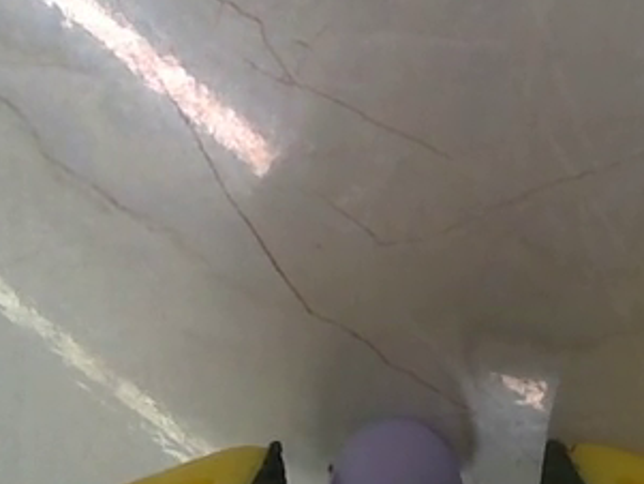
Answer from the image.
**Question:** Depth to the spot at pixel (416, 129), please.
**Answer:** 8.0 centimetres

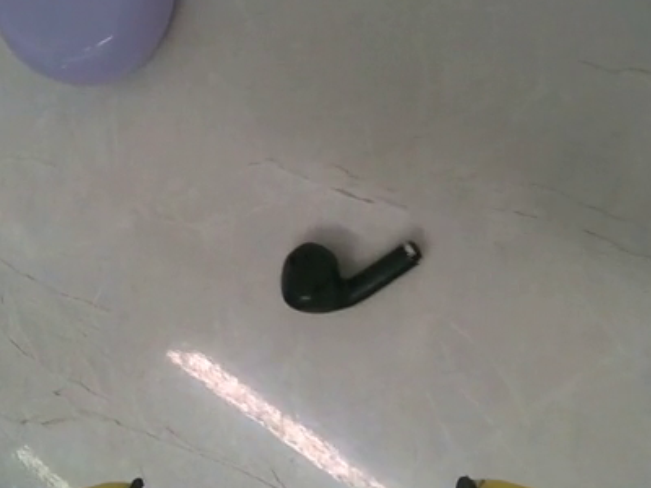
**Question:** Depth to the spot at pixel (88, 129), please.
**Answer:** 17.0 centimetres

